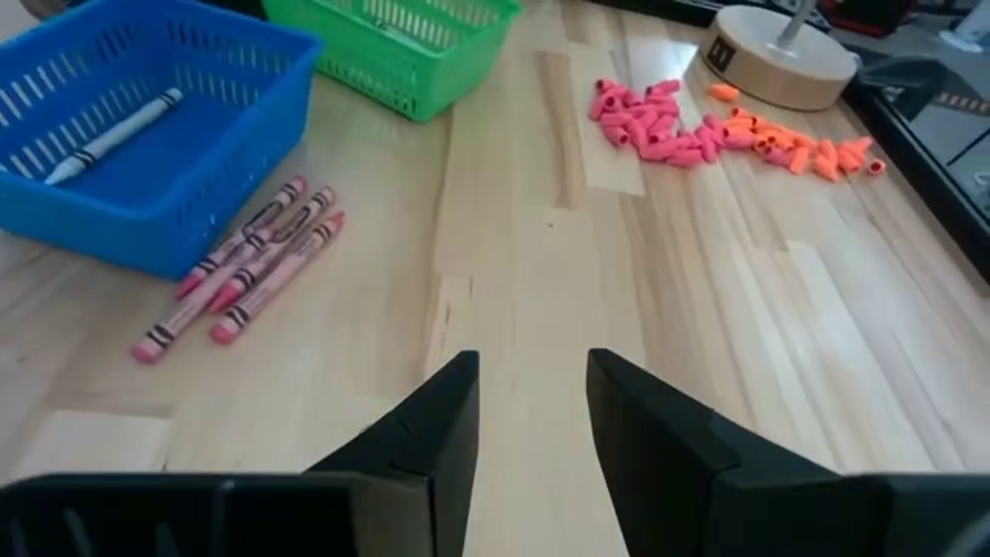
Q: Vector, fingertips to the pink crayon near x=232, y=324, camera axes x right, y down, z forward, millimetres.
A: (-122, 0, 104)
